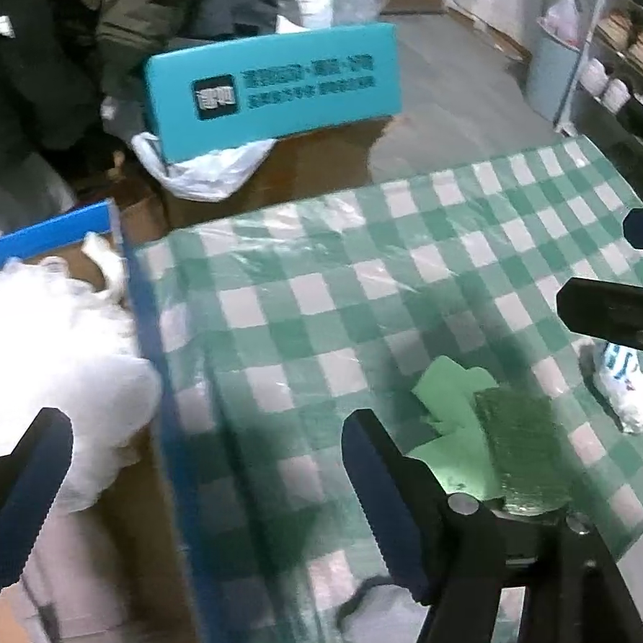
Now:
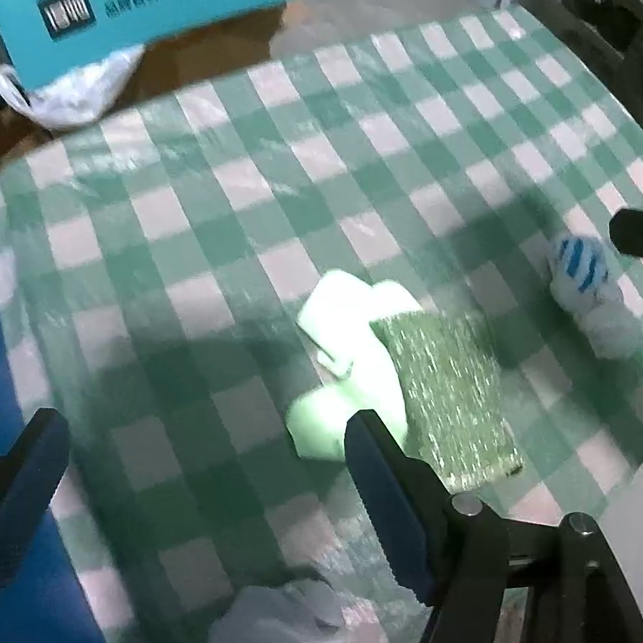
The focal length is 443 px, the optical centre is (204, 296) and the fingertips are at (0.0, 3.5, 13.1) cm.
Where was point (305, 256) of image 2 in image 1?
[420, 342]
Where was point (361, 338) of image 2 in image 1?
[458, 407]
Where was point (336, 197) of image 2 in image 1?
[443, 297]
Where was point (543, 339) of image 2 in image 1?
[586, 416]
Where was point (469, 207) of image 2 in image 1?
[537, 312]
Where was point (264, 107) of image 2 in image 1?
[392, 218]
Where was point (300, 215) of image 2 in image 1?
[417, 309]
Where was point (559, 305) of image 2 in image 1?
[598, 391]
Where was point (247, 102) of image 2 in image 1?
[380, 211]
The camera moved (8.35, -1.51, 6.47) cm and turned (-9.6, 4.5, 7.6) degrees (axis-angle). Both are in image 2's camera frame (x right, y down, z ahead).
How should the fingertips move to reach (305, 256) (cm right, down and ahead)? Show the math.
Match in image 1: (420, 342)
Lens distortion: too large to triangulate
Estimated depth ≈ 27.0 cm
Right of the camera ≈ 6.3 cm
Down from the camera ≈ -2.5 cm
Offset = (right, down, depth) - fingertips = (6.3, -2.5, 27.0) - (0.0, 3.5, 13.1) = (6.3, -6.0, 13.9) cm
Between the fingers? no
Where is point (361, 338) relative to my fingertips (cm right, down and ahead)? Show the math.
Match in image 1: (458, 407)
Lens distortion: too large to triangulate
Estimated depth ≈ 23.6 cm
Right of the camera ≈ 8.8 cm
Down from the camera ≈ 2.4 cm
Offset = (right, down, depth) - fingertips = (8.8, 2.4, 23.6) - (0.0, 3.5, 13.1) = (8.8, -1.1, 10.5) cm
Between the fingers? no
